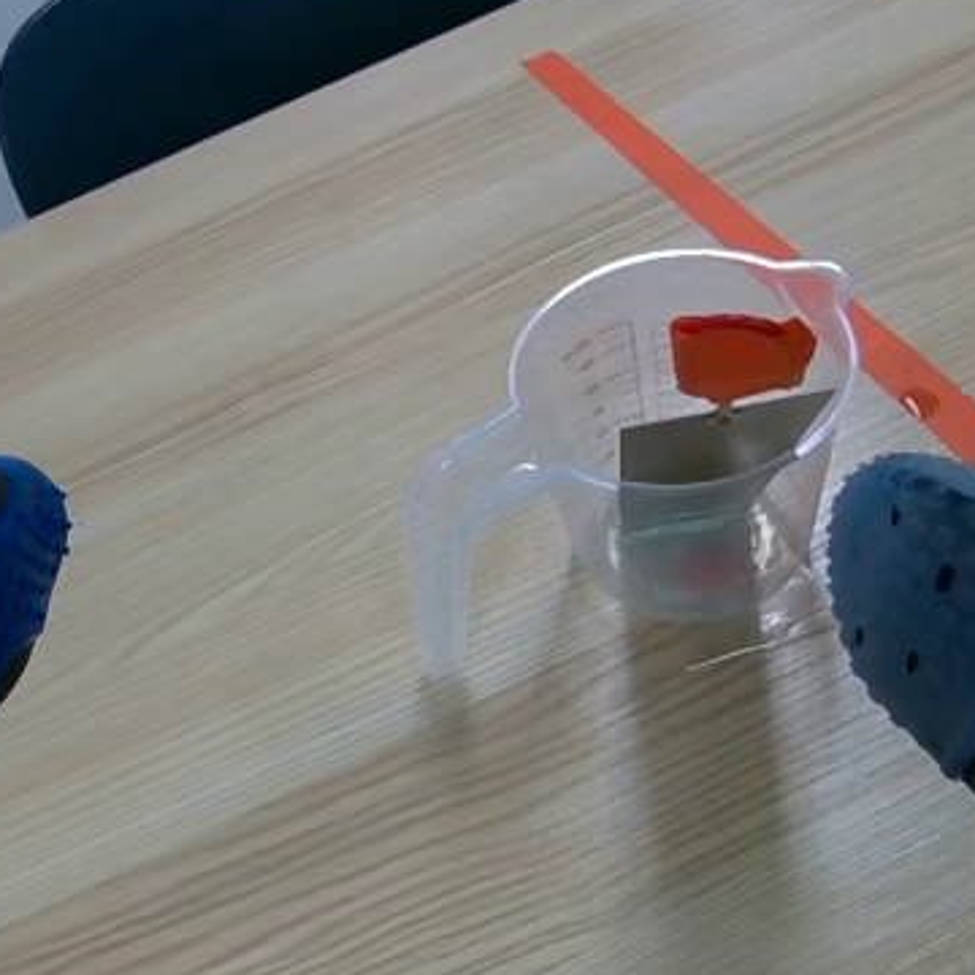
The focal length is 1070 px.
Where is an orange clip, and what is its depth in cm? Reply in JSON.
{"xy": [729, 356], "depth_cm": 17.4}
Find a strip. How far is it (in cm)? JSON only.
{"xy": [965, 426], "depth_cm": 35.5}
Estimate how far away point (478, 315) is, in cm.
45.5
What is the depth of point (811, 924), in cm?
27.3
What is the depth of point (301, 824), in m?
0.33
